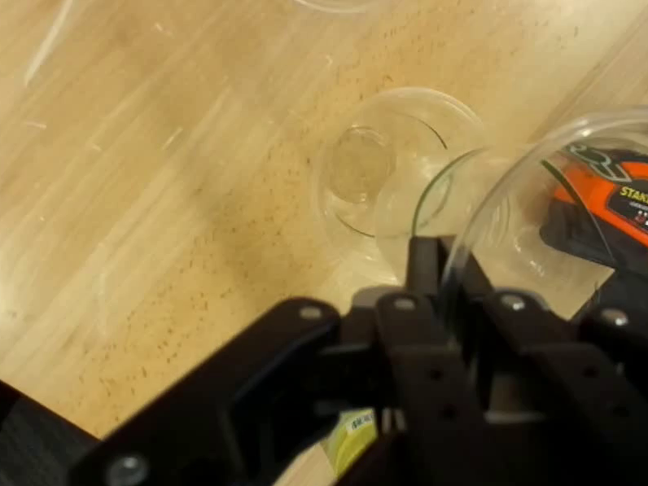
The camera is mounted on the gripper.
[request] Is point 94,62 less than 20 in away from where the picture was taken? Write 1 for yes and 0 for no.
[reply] 1
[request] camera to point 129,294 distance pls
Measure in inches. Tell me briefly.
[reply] Point 129,294 is at a depth of 15.2 in.
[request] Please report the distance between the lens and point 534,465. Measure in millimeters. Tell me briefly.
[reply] The estimated depth of point 534,465 from the camera is 84 mm.
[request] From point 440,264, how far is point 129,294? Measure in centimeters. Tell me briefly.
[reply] The distance of point 440,264 from point 129,294 is about 28.0 cm.
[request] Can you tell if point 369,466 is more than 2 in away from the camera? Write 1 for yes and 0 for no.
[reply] 1
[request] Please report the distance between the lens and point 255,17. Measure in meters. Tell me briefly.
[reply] Along the camera's viewing axis, point 255,17 is 0.365 m out.
